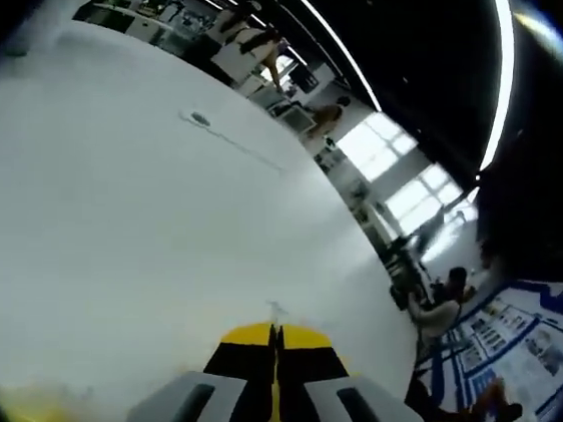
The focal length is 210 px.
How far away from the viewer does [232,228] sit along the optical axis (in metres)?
0.227

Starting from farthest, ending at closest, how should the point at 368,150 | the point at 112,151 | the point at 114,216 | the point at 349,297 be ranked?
the point at 368,150
the point at 349,297
the point at 112,151
the point at 114,216

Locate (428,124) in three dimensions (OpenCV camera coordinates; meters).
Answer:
(2.967, -1.803, 3.297)

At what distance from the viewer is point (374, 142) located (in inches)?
188.08

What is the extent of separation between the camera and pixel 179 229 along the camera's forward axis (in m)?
0.170

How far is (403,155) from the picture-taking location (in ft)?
14.232

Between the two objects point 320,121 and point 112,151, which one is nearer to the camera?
point 112,151

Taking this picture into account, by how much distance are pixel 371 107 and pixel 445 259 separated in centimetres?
414.5

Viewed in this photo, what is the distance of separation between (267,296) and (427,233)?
0.827m

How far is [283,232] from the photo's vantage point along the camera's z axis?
0.306 meters

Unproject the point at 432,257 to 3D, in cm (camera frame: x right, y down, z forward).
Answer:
(305.2, 87.2, 342.7)

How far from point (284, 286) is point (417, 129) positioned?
5.257 m

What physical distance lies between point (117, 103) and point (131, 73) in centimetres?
16.0

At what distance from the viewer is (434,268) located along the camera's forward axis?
10.977 feet

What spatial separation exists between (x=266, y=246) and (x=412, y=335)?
22.88 inches

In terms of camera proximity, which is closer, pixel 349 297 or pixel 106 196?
pixel 106 196

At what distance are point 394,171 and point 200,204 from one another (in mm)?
5081

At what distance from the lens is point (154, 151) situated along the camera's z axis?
203 mm

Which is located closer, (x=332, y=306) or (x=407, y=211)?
(x=332, y=306)

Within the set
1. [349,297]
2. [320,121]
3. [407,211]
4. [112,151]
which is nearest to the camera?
[112,151]

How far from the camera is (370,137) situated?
191.16 inches

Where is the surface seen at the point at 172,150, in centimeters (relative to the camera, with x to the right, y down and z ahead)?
(-13.3, -7.6, 23.1)

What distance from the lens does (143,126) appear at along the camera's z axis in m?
0.213
